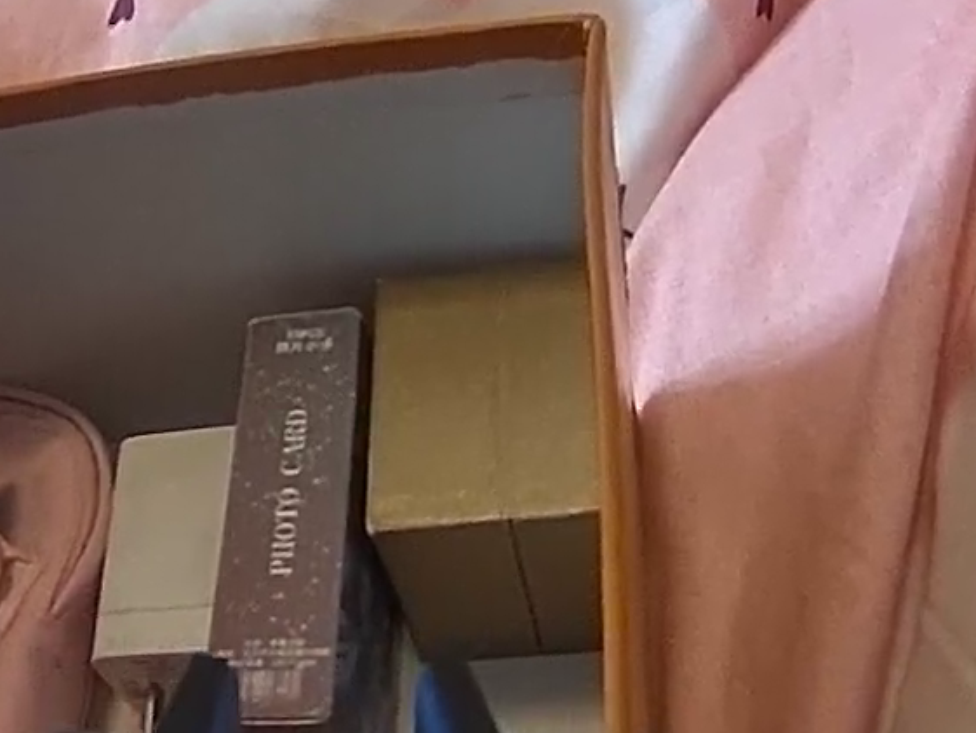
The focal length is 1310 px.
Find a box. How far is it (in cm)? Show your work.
Pixel: (482, 363)
Endpoints: (477, 275), (487, 657)
Apparent size = √((487 - 477)² + (657 - 275)²) = 382 px
True size ≈ 7.6 cm
Distance = focal length × true size / apparent size = 1310 × 7.6 / 382 = 26.1 cm
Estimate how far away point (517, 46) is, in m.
0.218
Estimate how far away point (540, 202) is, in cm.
24.4
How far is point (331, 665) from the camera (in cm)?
21.7
